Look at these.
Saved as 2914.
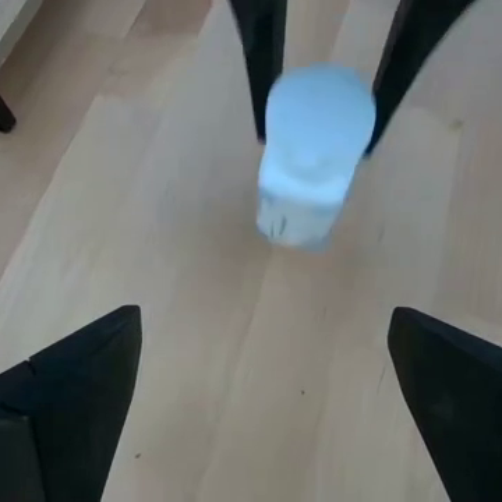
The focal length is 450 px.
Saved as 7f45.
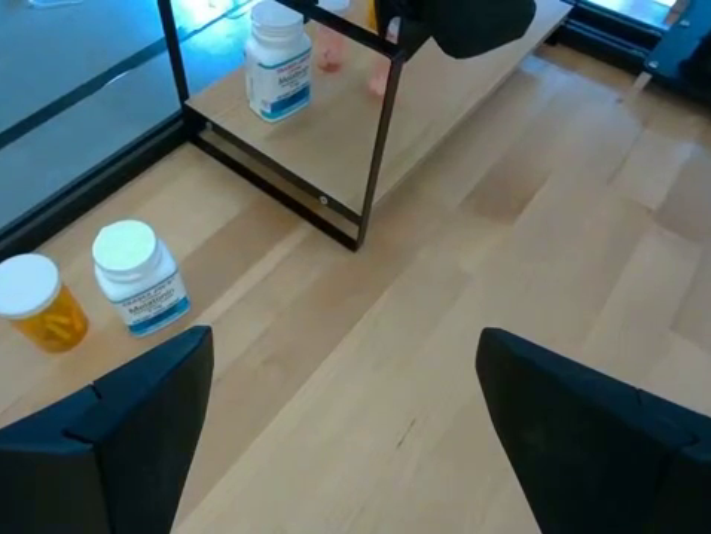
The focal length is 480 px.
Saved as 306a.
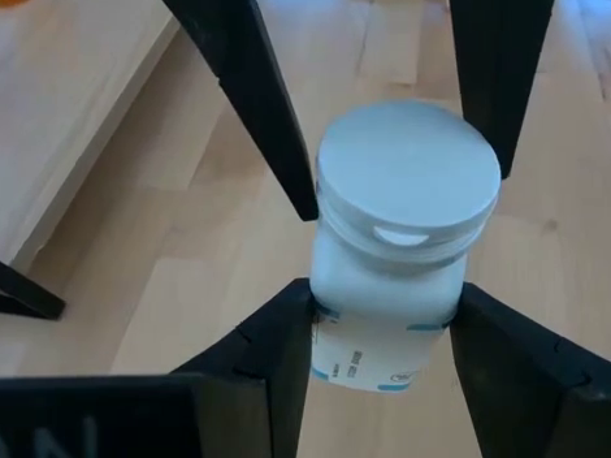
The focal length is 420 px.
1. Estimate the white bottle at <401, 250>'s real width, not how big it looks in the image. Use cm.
3.4 centimetres.
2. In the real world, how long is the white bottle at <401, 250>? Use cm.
7.9 centimetres.
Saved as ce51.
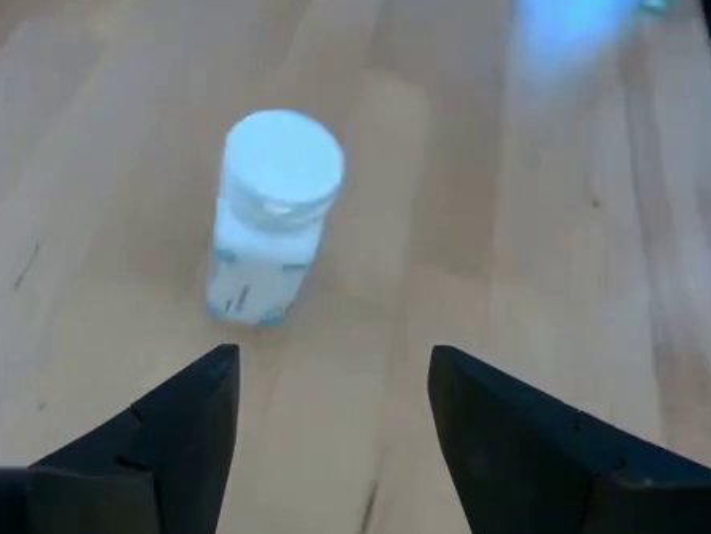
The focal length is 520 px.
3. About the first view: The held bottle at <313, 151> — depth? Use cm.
15.8 centimetres.
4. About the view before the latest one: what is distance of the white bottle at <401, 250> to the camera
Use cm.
8.3 centimetres.
